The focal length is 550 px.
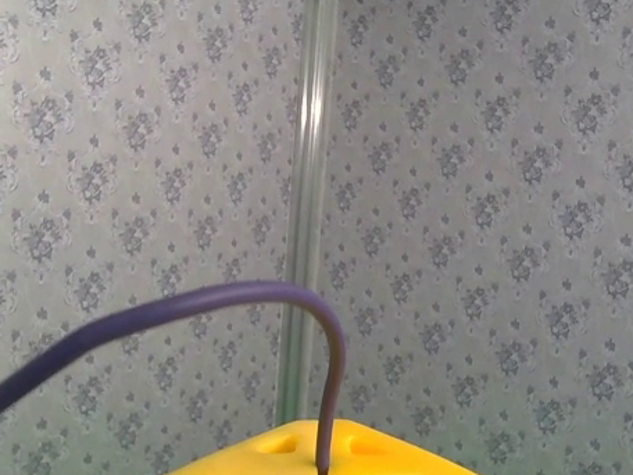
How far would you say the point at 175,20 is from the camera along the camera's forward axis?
688 millimetres

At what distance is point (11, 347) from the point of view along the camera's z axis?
57.6 centimetres

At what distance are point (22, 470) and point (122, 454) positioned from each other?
132 millimetres

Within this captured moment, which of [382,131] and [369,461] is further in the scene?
[382,131]

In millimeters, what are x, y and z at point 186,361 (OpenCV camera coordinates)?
(-186, 178, 775)

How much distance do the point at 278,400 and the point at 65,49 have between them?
0.64 m

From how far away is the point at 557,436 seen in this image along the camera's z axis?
703 millimetres

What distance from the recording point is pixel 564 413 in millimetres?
695

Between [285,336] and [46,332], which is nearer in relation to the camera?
[46,332]

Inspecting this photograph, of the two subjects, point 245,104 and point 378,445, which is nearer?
point 378,445

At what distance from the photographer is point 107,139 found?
637mm

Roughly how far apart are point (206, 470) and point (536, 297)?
70.7 cm

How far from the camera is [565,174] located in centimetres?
68.1

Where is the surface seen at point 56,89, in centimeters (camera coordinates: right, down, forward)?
(-27.9, -15.8, 58.1)

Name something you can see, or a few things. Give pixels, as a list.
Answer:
- single purple strand (210,304)

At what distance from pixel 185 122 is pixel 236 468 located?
2.277 feet

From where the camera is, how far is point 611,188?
2.133 feet

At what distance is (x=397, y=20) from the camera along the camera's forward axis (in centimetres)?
80.8
